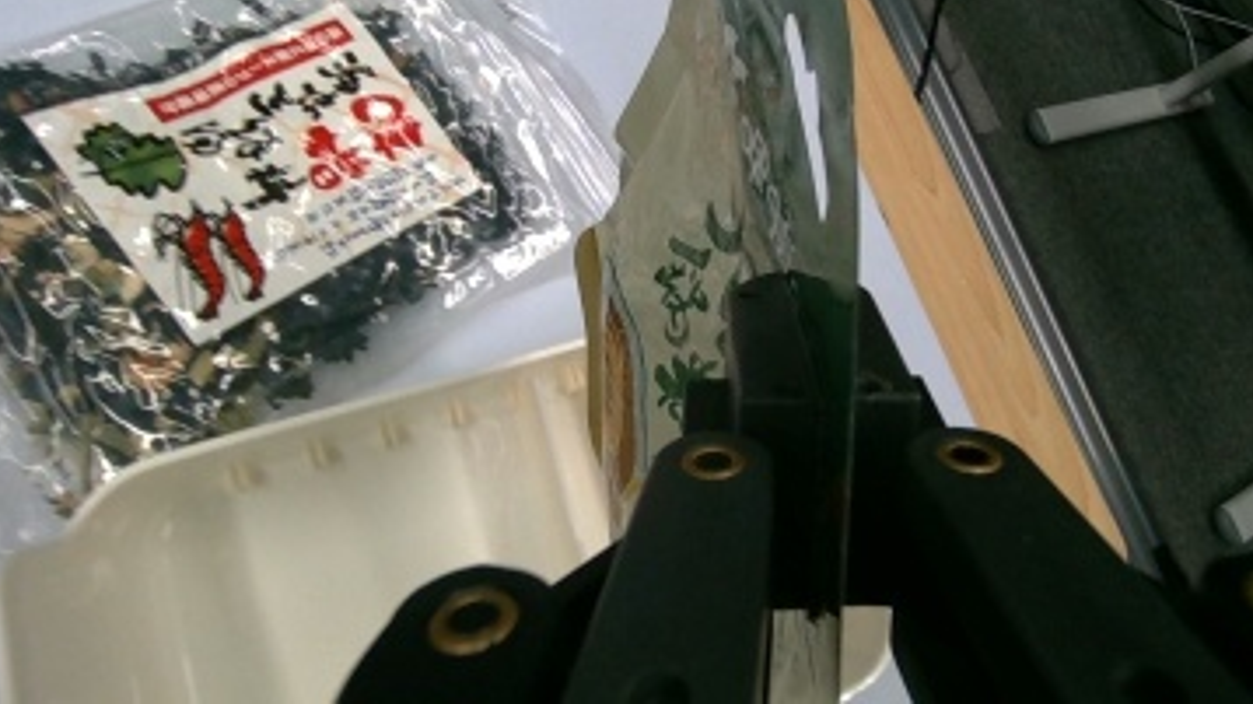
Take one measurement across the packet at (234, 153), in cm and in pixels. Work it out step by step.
Actual span ~ 16.5 cm
Edges: (166, 1), (331, 368)
Apparent span = sqrt((331 - 166)**2 + (368 - 1)**2) = 402 px
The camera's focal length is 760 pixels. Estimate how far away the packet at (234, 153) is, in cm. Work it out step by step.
Distance = focal length * actual span / apparent span = 760 * 16.5 / 402 = 31.2 cm
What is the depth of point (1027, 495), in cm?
6.5
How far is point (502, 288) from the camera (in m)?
0.34
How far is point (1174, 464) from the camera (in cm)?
134.9
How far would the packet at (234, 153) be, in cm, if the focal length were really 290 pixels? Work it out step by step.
Distance = focal length * actual span / apparent span = 290 * 16.5 / 402 = 11.9 cm
